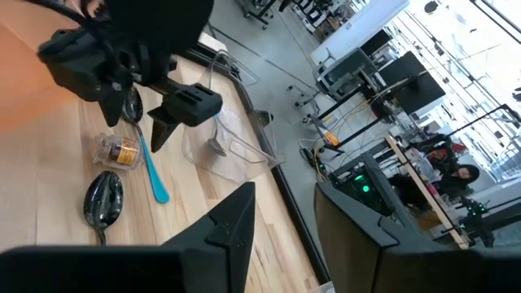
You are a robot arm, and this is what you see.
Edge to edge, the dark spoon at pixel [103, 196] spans 4.1 cm.
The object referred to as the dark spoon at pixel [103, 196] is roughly 6.3 cm long.
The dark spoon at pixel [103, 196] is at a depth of 30.1 cm.
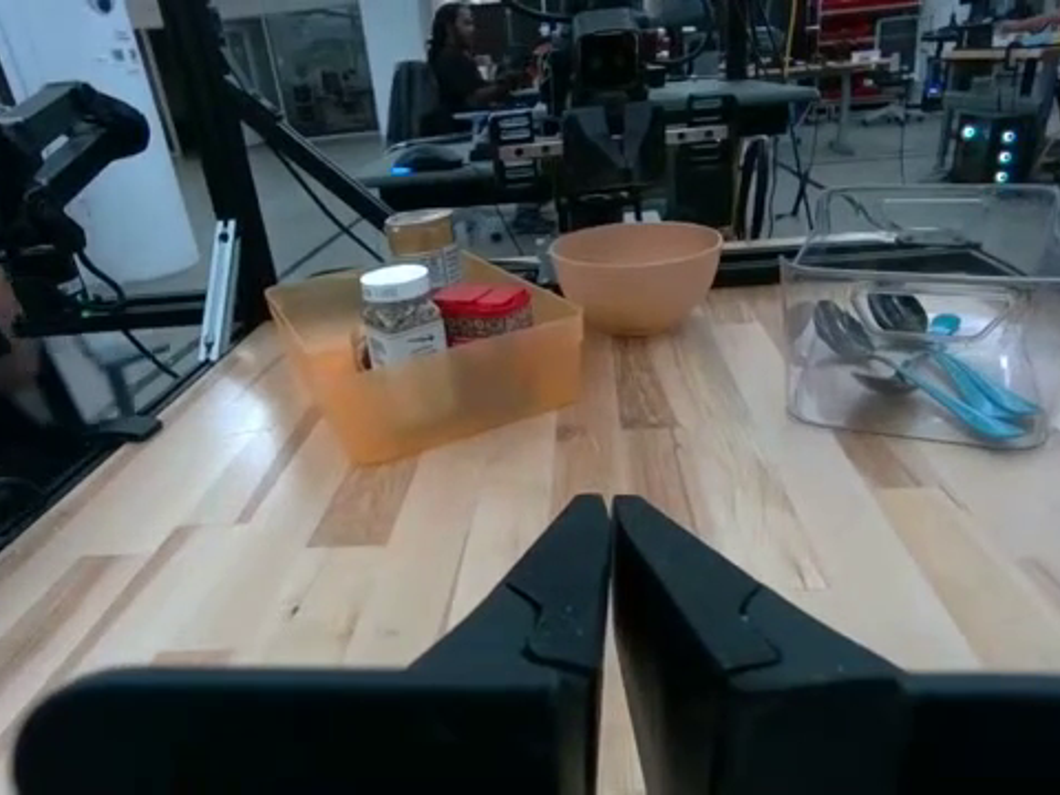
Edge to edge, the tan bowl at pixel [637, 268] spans 12.6 cm.
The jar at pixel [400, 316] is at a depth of 46.5 cm.
